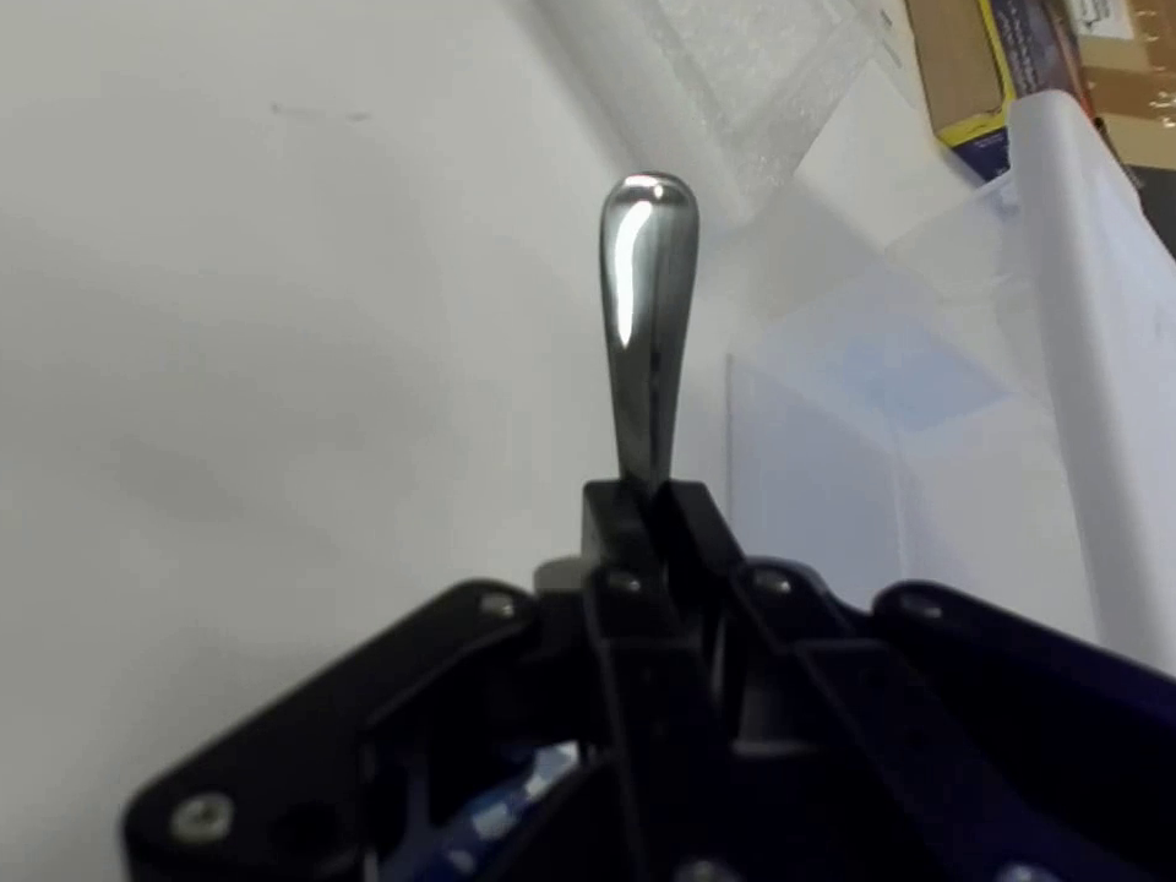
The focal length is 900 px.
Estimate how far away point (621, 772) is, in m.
0.083
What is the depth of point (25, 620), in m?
0.157
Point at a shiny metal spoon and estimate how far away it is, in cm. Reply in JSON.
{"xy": [649, 210], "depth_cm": 17.1}
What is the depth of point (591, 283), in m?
0.295
